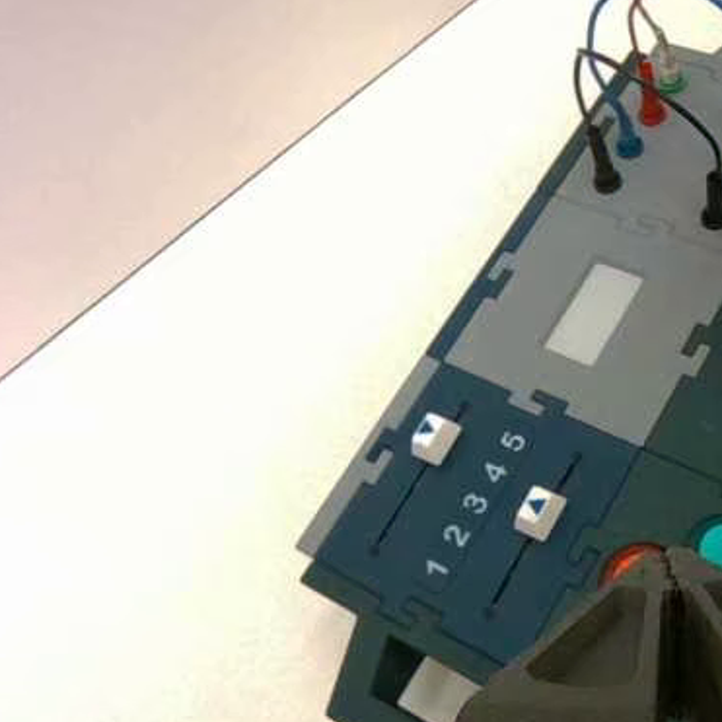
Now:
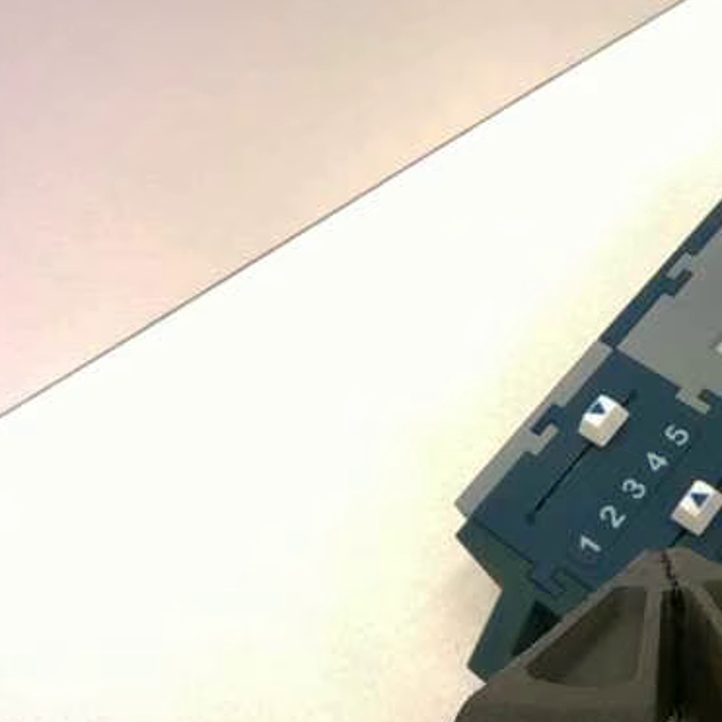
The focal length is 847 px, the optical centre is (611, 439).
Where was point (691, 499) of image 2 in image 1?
[529, 506]
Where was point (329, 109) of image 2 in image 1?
[127, 149]
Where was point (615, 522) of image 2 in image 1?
[460, 541]
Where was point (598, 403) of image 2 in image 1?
[426, 422]
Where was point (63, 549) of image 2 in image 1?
out of view
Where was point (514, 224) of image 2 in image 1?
[346, 242]
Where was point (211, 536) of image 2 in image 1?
[66, 615]
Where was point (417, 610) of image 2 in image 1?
[291, 657]
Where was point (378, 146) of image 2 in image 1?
[191, 180]
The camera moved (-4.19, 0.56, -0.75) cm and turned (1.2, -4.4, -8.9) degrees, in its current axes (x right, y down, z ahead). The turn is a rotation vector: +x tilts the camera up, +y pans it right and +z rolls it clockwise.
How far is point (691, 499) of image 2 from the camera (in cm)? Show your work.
Same point in image 1: (529, 506)
Lens distortion: small
Corrected for the turn = (529, 506) rotated by (-1.2, 4.4, 8.9) degrees = (583, 515)
Shift in x = 583 - 691 = -108 px
Pixels from centre = 583 - 611 = -28 px
Depth = (focal length * move right - pixels from centre * move ahead) / shift = (847 * (-4.19) - (-28) * (-0.75)) / (-108) = (-3548.93 - 21) / (-108) = -3569.93 / (-108) = 33.1 cm
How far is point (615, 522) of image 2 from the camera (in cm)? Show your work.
Same point in image 1: (460, 541)
Lens distortion: small
Corrected for the turn = (460, 541) rotated by (-1.2, 4.4, 8.9) degrees = (511, 538)
Shift in x = 511 - 615 = -104 px
Pixels from centre = 511 - 611 = -100 px
Depth = (focal length * move right - pixels from centre * move ahead) / shift = (847 * (-4.19) - (-100) * (-0.75)) / (-104) = (-3548.93 - 75) / (-104) = -3623.93 / (-104) = 34.8 cm
